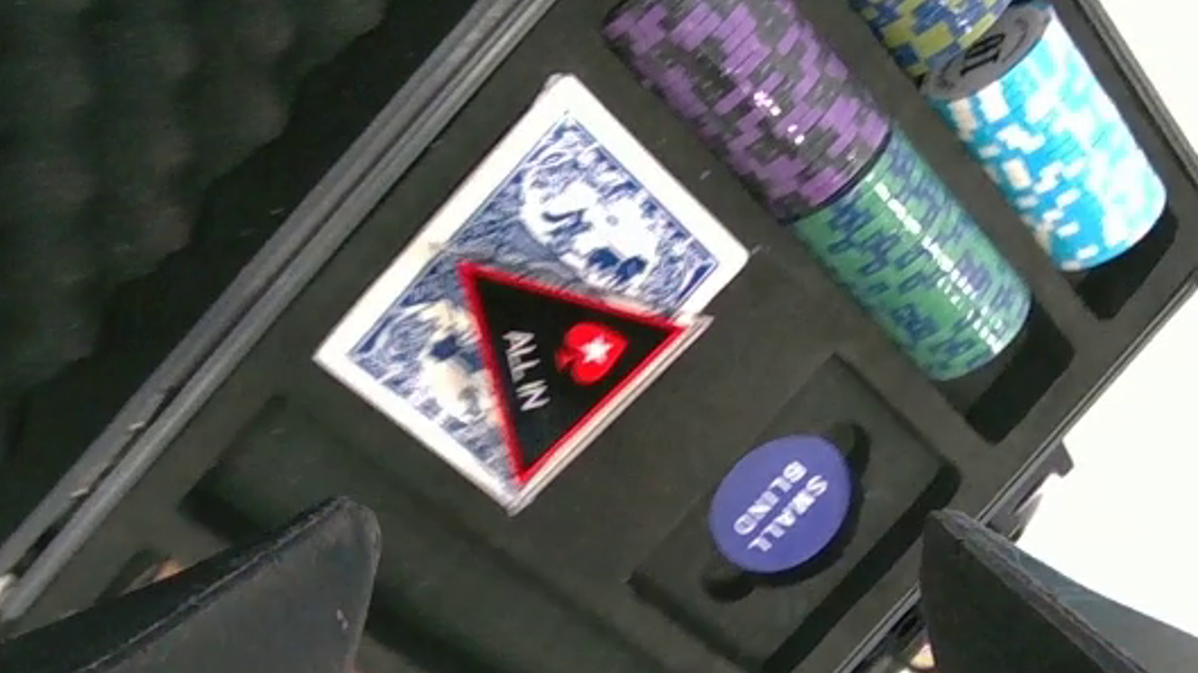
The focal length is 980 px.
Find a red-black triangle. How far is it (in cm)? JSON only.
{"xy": [571, 347], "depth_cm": 24.2}
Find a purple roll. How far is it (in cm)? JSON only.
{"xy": [712, 35], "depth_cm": 22.4}
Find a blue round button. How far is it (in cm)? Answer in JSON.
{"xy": [777, 515], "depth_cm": 31.1}
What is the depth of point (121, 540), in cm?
23.8
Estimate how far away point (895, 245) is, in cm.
25.5
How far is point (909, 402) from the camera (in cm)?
29.1
